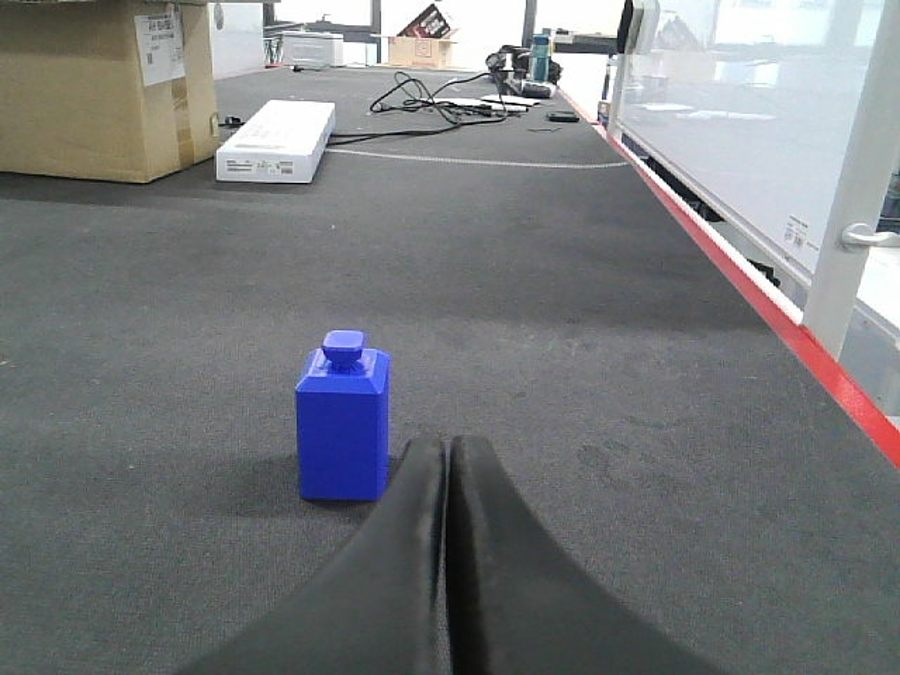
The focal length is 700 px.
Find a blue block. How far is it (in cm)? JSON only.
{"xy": [345, 421], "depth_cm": 36.7}
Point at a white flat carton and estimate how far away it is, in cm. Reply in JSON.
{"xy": [274, 142], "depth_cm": 111.9}
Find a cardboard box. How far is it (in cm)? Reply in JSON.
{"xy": [97, 83], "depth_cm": 96.1}
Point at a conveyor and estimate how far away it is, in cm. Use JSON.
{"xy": [605, 352], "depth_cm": 57.9}
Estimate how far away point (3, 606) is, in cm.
31.0
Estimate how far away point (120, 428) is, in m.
0.44
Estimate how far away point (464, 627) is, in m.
0.08
